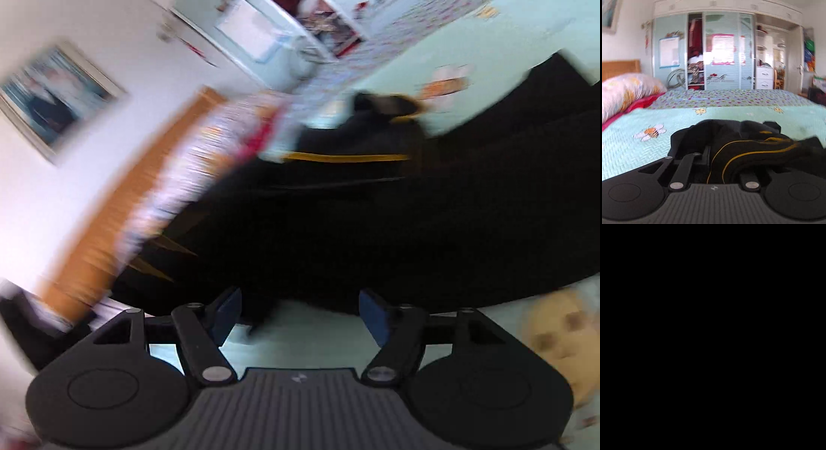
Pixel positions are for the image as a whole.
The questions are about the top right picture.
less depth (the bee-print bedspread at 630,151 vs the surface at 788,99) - the bee-print bedspread at 630,151
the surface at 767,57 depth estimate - 2.65 m
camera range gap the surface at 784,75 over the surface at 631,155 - 2.59 m
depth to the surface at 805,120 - 0.69 m
